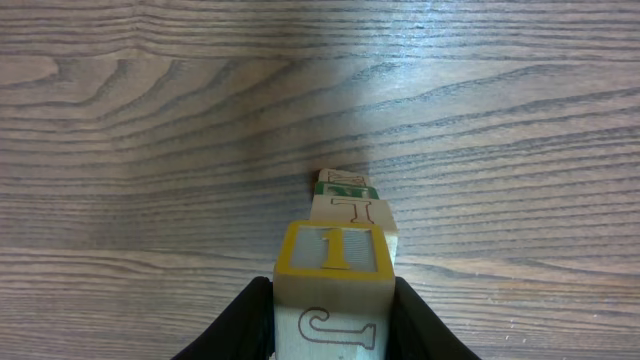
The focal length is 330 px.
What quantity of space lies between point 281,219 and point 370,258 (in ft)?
0.41

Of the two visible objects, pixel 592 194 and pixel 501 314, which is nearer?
pixel 592 194

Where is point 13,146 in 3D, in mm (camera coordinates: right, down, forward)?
(-188, -21, 196)

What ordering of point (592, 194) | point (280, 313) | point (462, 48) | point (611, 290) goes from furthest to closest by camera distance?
point (611, 290) → point (592, 194) → point (462, 48) → point (280, 313)

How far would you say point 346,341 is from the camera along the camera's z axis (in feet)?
0.27

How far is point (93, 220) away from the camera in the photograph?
0.21m

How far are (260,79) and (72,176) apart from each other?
13.5cm

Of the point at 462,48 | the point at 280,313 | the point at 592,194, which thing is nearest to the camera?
the point at 280,313

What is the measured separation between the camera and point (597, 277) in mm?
214

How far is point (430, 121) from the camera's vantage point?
0.602 ft

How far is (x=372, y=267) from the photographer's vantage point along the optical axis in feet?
0.28

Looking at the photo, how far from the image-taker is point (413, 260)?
0.21 metres

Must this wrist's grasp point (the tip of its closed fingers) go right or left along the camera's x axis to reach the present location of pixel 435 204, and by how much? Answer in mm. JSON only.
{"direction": "right", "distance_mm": 71}

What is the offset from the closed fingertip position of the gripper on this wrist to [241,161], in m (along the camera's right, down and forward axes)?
(-0.047, -0.045, 0.100)

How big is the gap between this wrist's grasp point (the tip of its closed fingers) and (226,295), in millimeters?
155

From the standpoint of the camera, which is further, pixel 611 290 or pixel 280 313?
pixel 611 290

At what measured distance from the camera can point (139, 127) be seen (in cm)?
19.0

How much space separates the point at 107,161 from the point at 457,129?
0.688 feet

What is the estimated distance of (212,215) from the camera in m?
0.21

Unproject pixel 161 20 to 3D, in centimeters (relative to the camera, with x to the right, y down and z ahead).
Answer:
(-8.5, -8.5, 17.0)

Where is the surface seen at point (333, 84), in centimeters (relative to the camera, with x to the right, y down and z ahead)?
(0.6, -5.3, 17.9)

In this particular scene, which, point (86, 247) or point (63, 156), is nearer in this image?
point (63, 156)

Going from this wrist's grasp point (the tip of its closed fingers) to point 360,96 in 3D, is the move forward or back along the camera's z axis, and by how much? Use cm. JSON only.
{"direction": "forward", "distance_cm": 8.5}

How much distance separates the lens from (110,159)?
19.7cm

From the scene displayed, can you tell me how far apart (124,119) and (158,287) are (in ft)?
0.39

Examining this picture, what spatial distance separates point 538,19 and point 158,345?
32.4cm

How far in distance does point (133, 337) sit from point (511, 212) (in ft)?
0.92
